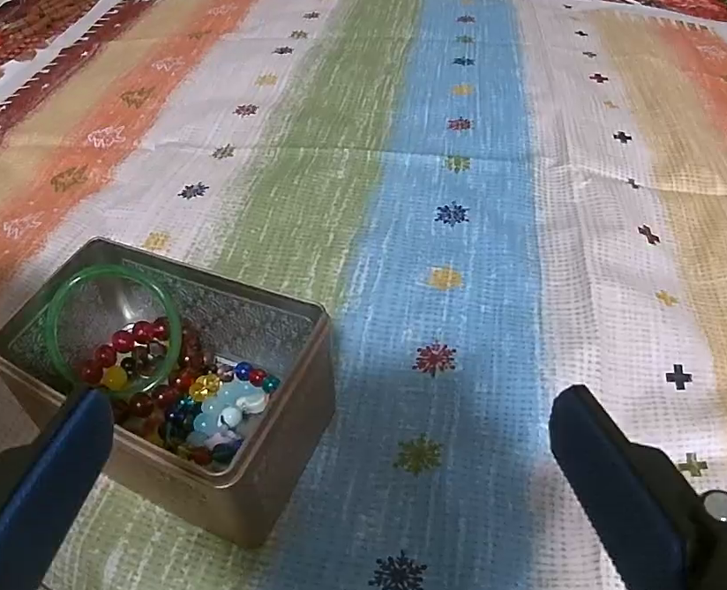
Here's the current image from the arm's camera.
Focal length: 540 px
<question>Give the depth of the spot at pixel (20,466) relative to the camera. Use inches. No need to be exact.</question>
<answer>The camera is 3 inches from the spot at pixel (20,466).</answer>
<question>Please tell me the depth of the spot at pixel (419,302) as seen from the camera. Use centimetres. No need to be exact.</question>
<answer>Approximately 31 centimetres.</answer>
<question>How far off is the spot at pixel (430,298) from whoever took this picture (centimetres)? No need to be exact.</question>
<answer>32 centimetres from the camera.</answer>
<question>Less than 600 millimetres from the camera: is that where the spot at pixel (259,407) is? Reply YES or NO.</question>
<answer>YES</answer>
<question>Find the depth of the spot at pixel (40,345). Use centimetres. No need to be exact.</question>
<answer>Roughly 24 centimetres.</answer>
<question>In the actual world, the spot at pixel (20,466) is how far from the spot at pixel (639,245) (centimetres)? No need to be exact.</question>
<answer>I'd say 36 centimetres.</answer>
